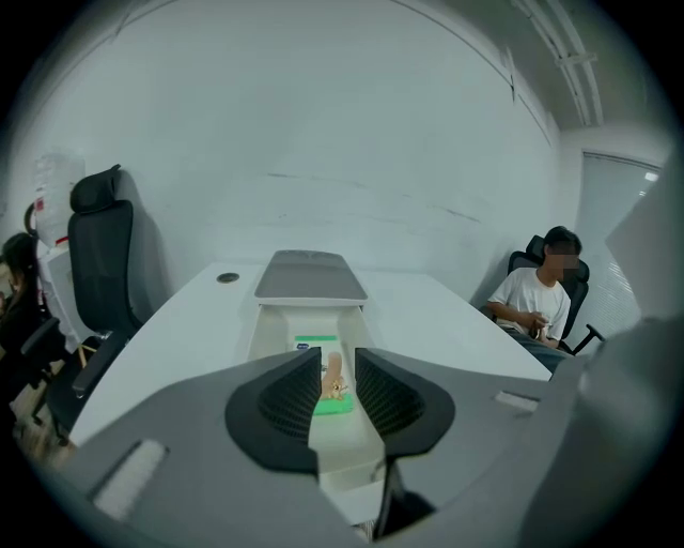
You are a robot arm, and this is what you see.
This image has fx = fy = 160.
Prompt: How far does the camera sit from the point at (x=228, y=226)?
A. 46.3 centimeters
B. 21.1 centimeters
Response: A.

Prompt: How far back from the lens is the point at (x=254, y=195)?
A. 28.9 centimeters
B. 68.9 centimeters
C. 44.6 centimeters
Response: C.

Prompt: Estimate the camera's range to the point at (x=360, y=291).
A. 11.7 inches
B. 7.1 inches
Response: A.

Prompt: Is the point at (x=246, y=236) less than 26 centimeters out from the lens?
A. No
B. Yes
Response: A.

